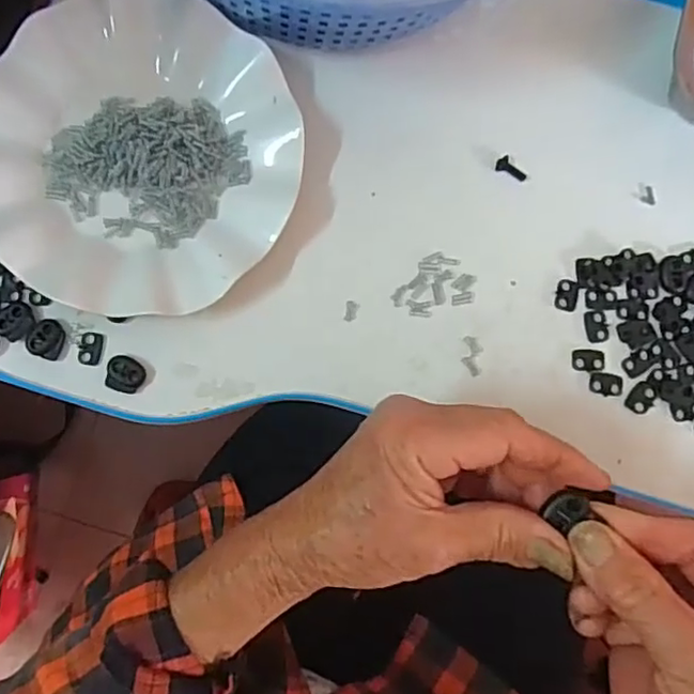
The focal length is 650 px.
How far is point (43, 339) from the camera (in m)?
0.354
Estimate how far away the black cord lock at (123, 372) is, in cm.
35.5
